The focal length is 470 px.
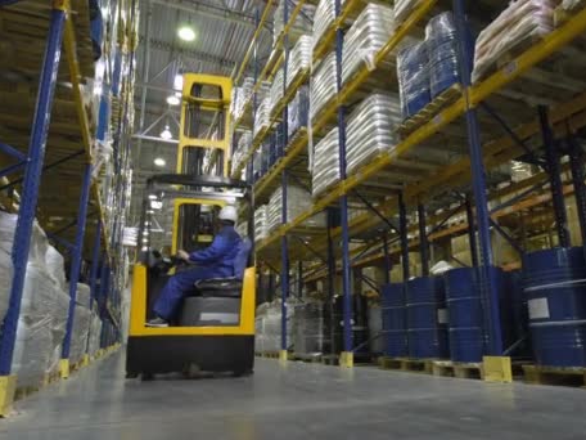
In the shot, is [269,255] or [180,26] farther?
[180,26]

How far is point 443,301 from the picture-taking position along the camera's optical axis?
4902mm

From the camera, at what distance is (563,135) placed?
5.01 meters

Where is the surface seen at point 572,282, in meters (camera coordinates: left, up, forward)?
(-2.08, -0.46, 3.33)

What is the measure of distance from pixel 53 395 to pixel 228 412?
175 centimetres

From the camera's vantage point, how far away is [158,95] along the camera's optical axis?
61.2 ft

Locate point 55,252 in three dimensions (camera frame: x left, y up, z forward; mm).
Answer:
(2110, -293, 4329)

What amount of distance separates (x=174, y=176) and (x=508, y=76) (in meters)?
3.53

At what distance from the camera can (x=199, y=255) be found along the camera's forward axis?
4.67 meters

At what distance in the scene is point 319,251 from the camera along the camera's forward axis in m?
11.1

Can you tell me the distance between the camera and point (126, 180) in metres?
13.7

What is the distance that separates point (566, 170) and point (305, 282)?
9152 mm

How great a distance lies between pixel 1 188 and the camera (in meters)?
5.20

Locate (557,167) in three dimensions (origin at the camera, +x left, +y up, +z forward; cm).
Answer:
(-262, 52, 443)

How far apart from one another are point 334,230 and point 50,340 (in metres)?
5.79

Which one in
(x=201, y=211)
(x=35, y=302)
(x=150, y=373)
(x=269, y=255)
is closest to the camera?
(x=35, y=302)

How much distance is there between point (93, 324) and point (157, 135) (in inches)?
571

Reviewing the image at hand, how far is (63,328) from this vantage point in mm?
4507

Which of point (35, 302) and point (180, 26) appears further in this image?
point (180, 26)

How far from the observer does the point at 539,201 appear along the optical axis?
6892 millimetres

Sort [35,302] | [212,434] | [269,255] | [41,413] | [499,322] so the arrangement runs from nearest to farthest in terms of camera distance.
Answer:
[212,434], [41,413], [35,302], [499,322], [269,255]

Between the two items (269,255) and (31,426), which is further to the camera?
(269,255)

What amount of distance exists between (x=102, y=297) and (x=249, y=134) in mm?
5780
